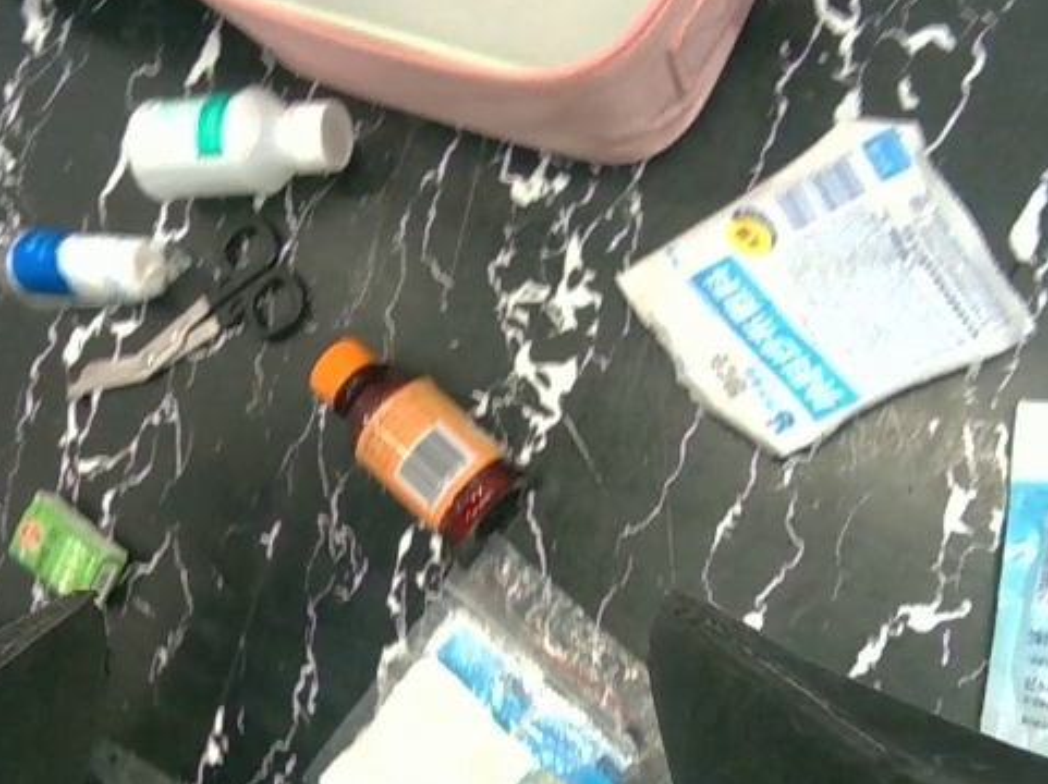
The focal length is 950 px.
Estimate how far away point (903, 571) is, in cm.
33.5
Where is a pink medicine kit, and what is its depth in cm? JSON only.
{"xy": [395, 38], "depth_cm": 33.7}
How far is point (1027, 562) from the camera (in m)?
0.312
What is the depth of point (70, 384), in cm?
50.3
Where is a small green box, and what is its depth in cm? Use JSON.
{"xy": [62, 545], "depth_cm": 47.6}
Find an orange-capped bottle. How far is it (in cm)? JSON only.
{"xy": [428, 451], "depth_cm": 36.7}
